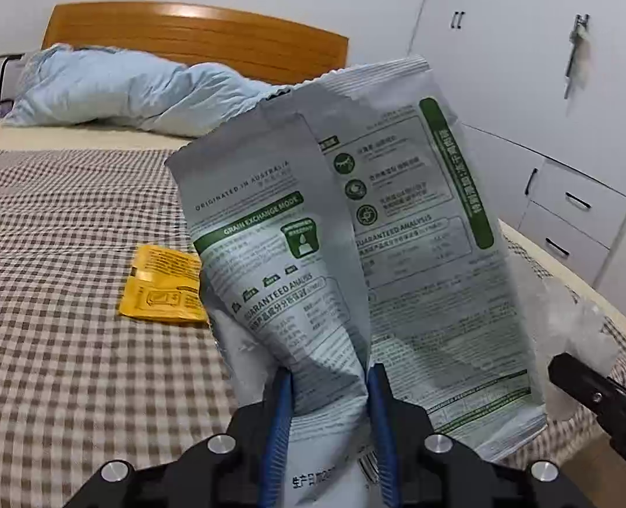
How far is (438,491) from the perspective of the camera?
6.1 centimetres

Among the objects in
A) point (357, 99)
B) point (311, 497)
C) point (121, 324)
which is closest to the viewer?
point (311, 497)

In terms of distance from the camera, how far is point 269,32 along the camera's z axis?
1.75 m

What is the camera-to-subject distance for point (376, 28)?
1974 mm

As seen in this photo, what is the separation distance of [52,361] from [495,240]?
0.846 feet

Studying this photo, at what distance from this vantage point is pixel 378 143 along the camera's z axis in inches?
4.86

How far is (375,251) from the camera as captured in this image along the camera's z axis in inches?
5.06

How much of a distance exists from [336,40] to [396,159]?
2183 mm

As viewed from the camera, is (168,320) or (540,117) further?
(540,117)

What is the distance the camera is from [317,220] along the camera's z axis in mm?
126

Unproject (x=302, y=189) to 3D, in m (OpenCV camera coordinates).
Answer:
(-0.004, -0.023, 0.125)

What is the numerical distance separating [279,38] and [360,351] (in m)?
2.11

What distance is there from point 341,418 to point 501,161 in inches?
65.09

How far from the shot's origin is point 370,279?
0.13 metres

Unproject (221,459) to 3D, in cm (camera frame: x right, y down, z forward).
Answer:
(-2.1, 4.6, 6.9)

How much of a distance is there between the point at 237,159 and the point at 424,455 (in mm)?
110

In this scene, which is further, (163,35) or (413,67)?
(163,35)

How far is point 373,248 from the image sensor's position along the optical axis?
0.422ft

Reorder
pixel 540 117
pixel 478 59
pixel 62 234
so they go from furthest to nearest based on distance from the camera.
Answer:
pixel 478 59 > pixel 540 117 > pixel 62 234

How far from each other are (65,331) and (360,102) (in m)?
0.24

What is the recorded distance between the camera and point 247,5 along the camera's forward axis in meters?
1.69

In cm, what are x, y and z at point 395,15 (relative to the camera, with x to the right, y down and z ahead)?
(52.2, -160.6, 195.3)
